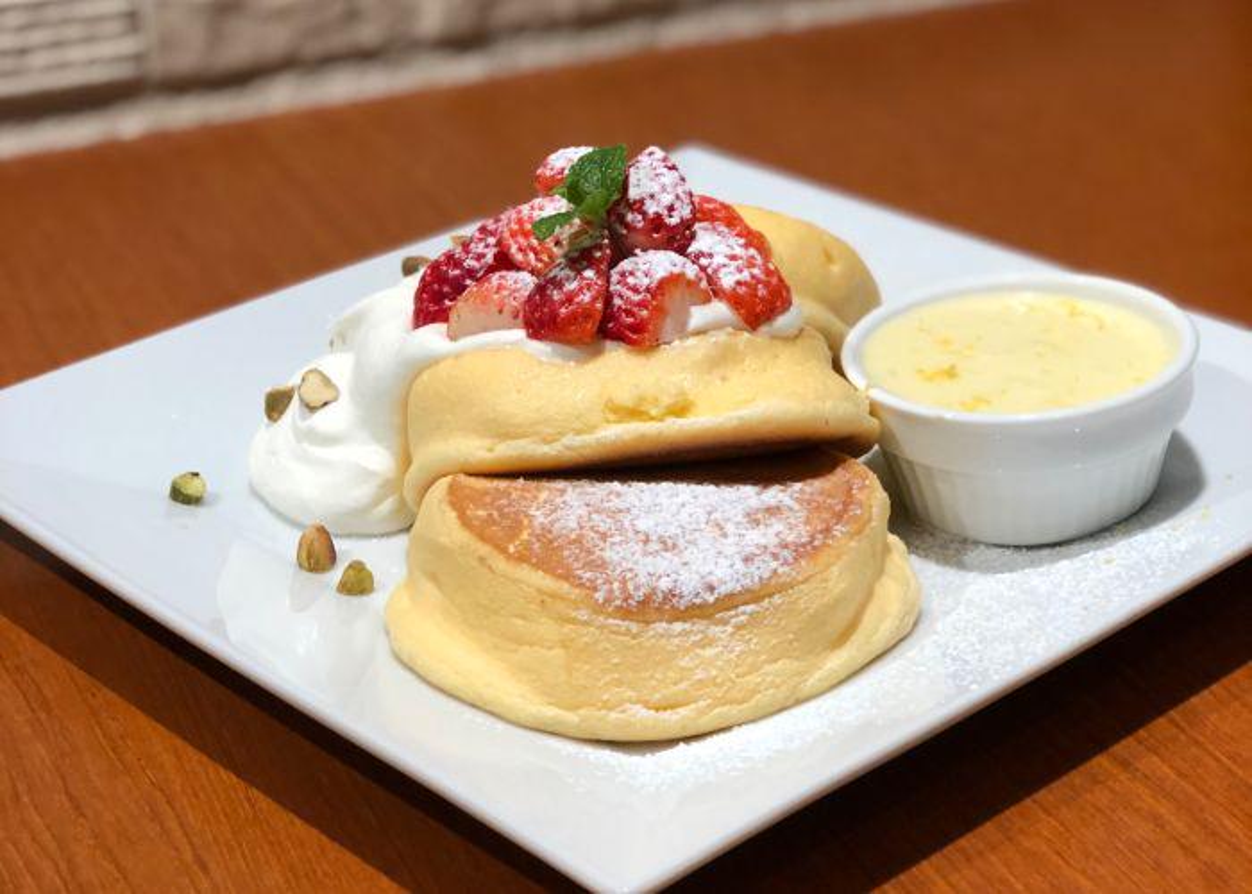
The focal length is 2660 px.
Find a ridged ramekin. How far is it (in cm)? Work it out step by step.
Position in the image: (1031, 446)
Edges: (888, 463), (1188, 403)
Span in pixels = sqrt((1188 - 888)^2 + (463 - 403)^2) = 306 px
Real span: about 7.3 cm
Depth = focal length * real span / span in pixels = 2660 * 7.3 / 306 = 63.5 cm
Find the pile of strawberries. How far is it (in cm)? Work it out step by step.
Position in the image: (603, 265)
Edges: (417, 286), (768, 247)
Span in pixels = sqrt((768 - 417)^2 + (286 - 247)^2) = 353 px
Real span: about 8.2 cm
Depth = focal length * real span / span in pixels = 2660 * 8.2 / 353 = 61.8 cm
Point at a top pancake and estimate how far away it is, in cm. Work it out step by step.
Position in the image: (630, 406)
Edges: (408, 424), (859, 392)
Span in pixels = sqrt((859 - 408)^2 + (424 - 392)^2) = 452 px
Real span: about 10.2 cm
Depth = focal length * real span / span in pixels = 2660 * 10.2 / 452 = 60.0 cm
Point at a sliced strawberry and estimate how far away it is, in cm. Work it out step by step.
Position in the image: (456, 272)
Edges: (414, 328), (499, 219)
Span in pixels = sqrt((499 - 414)^2 + (328 - 219)^2) = 138 px
Real span: about 3.3 cm
Depth = focal length * real span / span in pixels = 2660 * 3.3 / 138 = 63.6 cm
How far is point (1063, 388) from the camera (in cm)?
63.8
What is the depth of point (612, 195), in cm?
60.5
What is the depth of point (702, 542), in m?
0.578
